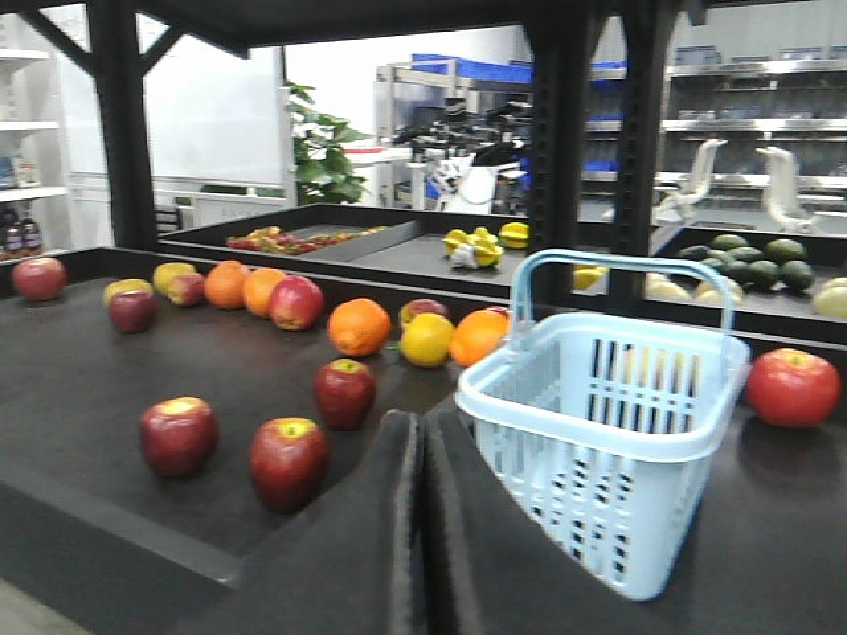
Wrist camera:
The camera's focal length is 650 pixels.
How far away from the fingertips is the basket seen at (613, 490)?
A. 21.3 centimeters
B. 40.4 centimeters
B.
